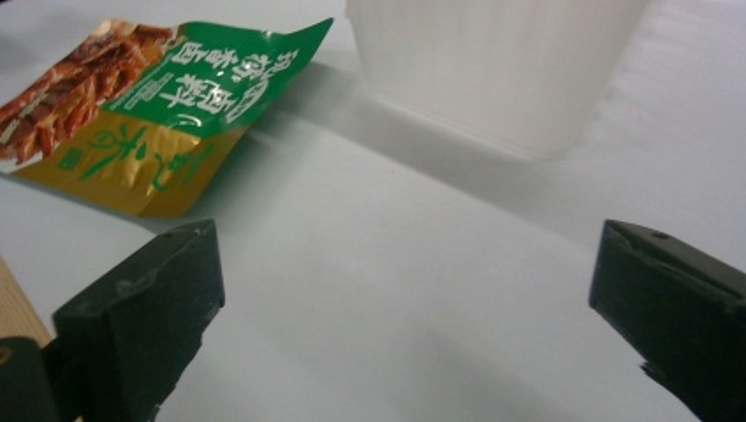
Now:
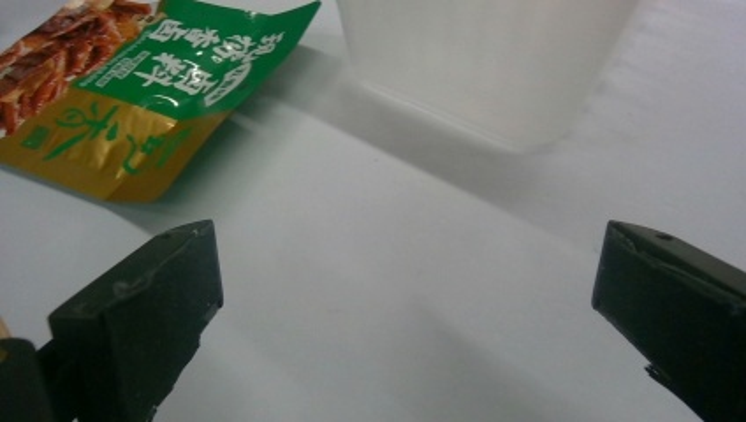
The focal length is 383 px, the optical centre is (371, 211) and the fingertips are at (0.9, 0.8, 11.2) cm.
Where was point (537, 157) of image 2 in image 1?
[550, 164]
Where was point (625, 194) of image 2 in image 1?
[637, 198]
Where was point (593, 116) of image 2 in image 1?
[604, 123]
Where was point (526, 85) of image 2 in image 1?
[538, 95]
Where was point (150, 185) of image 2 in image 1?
[178, 201]
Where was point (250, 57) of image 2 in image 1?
[267, 74]
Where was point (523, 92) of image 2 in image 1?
[535, 102]
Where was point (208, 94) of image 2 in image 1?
[229, 111]
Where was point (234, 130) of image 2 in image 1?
[255, 147]
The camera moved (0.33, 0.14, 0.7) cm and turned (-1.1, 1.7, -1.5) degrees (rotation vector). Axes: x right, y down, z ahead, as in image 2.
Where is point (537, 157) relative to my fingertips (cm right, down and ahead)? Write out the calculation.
Match in image 1: (550, 164)
Lens distortion: small
Corrected for the turn = (550, 164) rotated by (1.1, -1.7, 1.5) degrees = (538, 162)
Shift in y = 162 - 157 = 5 px, too small to triangulate
Estimated depth ~ 18.9 cm
Right of the camera = (x - centre x) * depth / focal length = (537 - 371) * 18.9 / 383 = 8.2 cm
Down from the camera = (y - centre y) * depth / focal length = (157 - 211) * 18.9 / 383 = -2.7 cm
Offset = (right, down, depth) - fingertips = (8.2, -2.7, 18.9) - (0.9, 0.8, 11.2) = (7.3, -3.5, 7.7) cm
Would closing now pinch that exact spot? no
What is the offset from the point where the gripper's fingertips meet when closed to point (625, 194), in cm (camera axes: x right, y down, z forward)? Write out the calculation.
Match in image 1: (637, 198)
Lens distortion: small
Corrected for the turn = (637, 198) rotated by (1.1, -1.7, 1.5) degrees = (621, 198)
Shift in x = 621 - 625 = -4 px, too small to triangulate
Estimated depth ~ 17.4 cm
Right of the camera ~ 11.7 cm
Down from the camera ~ -0.8 cm
Offset = (right, down, depth) - fingertips = (11.7, -0.8, 17.4) - (0.9, 0.8, 11.2) = (10.8, -1.6, 6.2) cm
Would closing now pinch that exact spot? no
